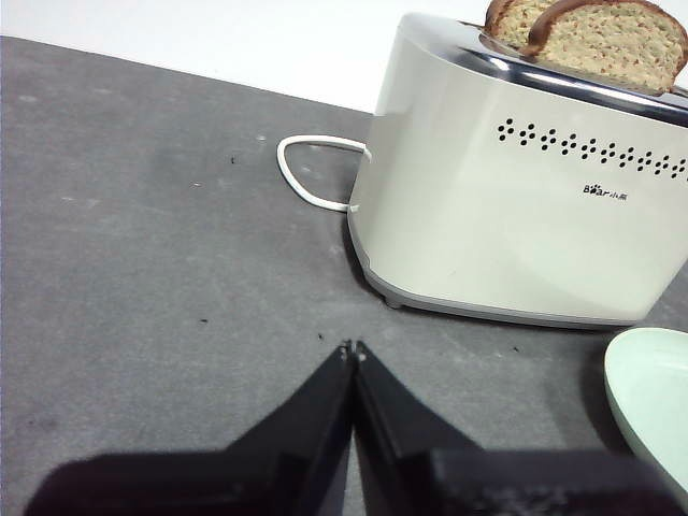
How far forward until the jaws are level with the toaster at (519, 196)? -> 18.2 cm
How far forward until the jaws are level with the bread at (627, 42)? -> 20.4 cm
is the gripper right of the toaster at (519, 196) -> No
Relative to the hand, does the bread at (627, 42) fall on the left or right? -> Right
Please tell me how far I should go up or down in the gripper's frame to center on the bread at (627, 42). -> Up by 9.0 cm
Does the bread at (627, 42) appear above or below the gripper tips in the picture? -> Above
